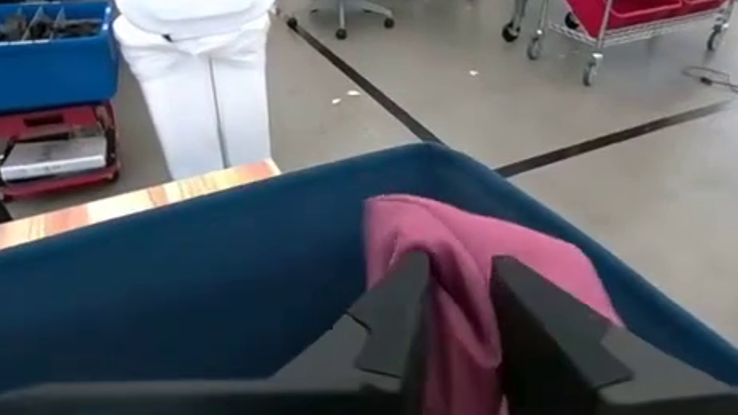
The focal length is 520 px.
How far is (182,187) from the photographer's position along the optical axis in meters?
0.67

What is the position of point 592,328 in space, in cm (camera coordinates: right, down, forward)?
(3.1, 1.7, 7.0)

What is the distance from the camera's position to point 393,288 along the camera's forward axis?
0.279 ft

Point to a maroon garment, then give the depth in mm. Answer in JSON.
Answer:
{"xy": [459, 237], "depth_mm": 109}

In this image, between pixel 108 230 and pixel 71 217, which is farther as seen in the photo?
pixel 71 217

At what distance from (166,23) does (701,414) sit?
1.62 m

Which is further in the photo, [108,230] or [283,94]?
[283,94]

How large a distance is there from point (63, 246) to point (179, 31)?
4.795 feet

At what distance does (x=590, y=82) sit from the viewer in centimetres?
262.6

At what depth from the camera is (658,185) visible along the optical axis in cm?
188.3

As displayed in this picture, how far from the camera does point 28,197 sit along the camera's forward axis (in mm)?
1878

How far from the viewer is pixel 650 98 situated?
246.5 centimetres

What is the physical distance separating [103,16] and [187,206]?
1.95m

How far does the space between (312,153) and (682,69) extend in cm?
215.4

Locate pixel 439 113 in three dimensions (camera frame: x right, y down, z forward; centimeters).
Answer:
(33.1, -43.6, 237.4)

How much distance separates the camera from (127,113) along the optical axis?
233.7cm

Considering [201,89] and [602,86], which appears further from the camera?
[602,86]

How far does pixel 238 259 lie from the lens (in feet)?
0.72
